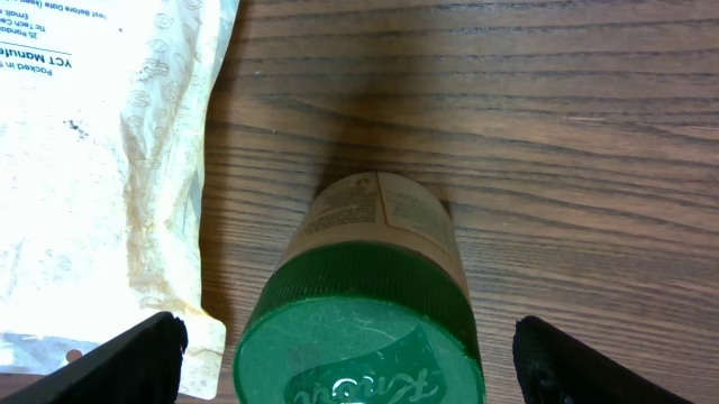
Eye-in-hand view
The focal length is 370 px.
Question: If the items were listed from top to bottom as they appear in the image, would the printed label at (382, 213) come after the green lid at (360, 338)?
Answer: No

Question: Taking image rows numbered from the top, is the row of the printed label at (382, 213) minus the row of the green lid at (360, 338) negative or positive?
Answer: Negative

